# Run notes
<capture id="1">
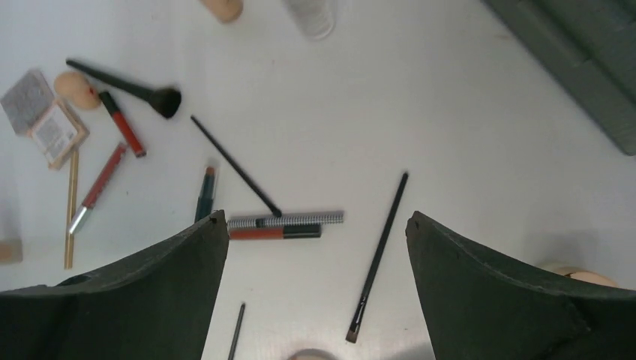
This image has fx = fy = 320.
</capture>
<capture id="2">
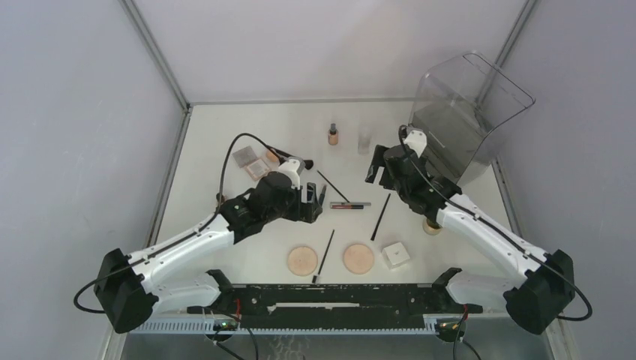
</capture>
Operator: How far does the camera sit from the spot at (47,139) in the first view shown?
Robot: ~427 mm
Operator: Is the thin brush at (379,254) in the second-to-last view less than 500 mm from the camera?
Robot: Yep
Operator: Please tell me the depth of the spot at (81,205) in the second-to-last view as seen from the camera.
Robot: ~404 mm
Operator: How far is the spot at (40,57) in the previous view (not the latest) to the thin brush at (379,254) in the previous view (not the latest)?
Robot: ~537 mm
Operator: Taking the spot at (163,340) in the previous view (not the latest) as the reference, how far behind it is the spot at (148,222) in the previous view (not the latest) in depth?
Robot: ~302 mm
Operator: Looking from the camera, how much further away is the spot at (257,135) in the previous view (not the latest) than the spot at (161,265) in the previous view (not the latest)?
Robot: ~276 mm
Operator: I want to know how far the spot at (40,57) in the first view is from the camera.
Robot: ~455 mm
